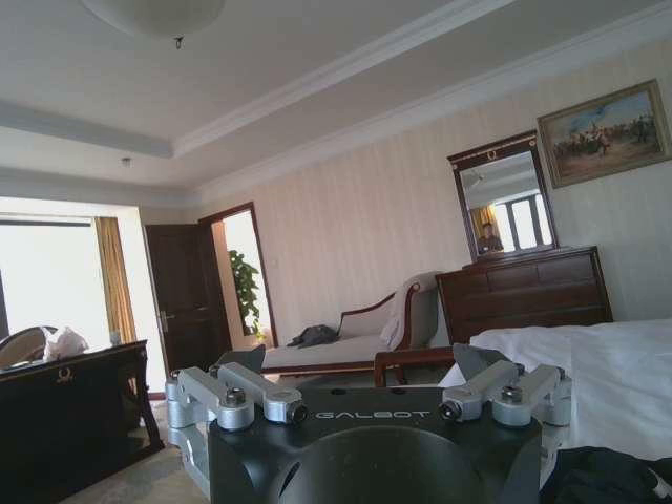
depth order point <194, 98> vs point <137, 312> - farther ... Point <137, 312>
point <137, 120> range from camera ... 3.4 meters
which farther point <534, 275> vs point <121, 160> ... Point <121, 160>
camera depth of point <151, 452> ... 2.9 meters
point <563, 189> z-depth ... 3.3 meters
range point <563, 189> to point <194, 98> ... 3.0 meters
